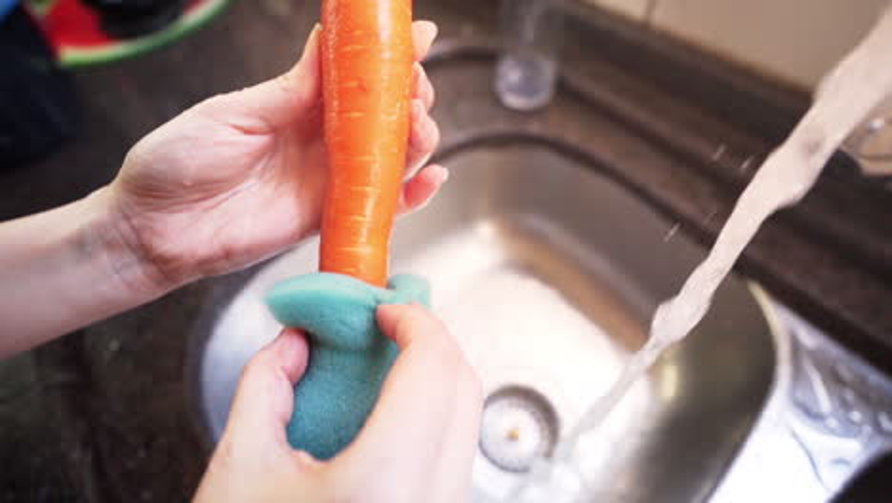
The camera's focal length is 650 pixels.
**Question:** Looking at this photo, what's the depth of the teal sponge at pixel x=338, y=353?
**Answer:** 32.7 centimetres

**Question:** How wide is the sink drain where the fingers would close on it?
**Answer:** 6.5 centimetres

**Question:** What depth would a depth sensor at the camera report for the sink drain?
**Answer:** 51.0 centimetres

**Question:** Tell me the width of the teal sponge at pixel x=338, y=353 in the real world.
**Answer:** 6.3 centimetres

